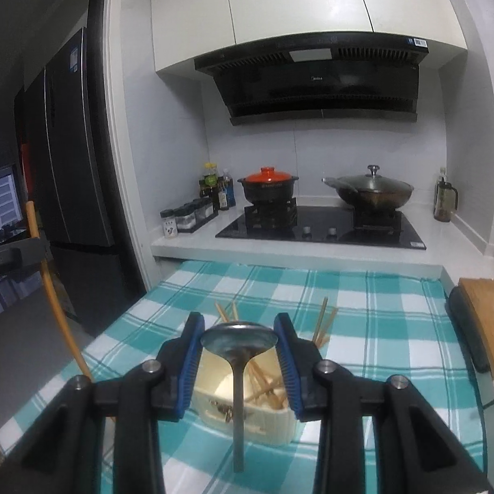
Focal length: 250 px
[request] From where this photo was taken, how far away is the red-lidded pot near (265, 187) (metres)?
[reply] Looks like 0.917 m.
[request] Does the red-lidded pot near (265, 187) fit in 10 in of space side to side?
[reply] yes
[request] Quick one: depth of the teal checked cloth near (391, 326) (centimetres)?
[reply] Roughly 46.0 cm from the viewpoint.
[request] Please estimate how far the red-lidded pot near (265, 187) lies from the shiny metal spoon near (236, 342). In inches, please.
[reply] Roughly 34.4 in.
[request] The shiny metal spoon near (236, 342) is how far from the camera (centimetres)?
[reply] It's 9.8 cm away.
